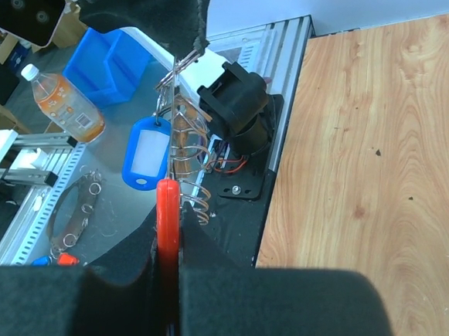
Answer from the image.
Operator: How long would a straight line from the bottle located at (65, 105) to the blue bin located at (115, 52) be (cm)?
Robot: Roughly 16.5 centimetres
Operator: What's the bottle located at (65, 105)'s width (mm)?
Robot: Roughly 83 millimetres
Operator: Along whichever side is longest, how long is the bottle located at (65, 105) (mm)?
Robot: Roughly 202 millimetres
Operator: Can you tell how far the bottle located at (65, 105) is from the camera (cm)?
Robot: Roughly 69.2 centimetres
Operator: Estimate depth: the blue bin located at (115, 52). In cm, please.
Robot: Roughly 74.2 centimetres
